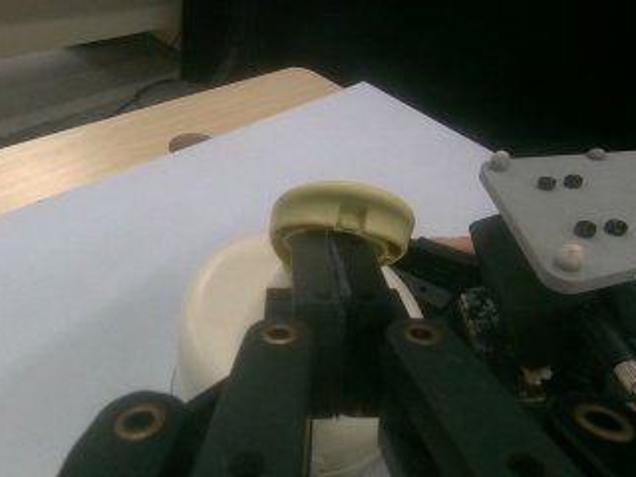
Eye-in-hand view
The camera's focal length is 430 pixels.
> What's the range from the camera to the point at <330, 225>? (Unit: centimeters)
10.1
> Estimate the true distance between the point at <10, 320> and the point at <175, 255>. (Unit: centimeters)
10.0
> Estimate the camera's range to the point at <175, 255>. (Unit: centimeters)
28.1
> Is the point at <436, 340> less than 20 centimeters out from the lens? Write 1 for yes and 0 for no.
1
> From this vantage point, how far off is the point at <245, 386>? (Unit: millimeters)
60
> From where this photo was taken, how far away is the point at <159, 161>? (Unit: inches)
13.6
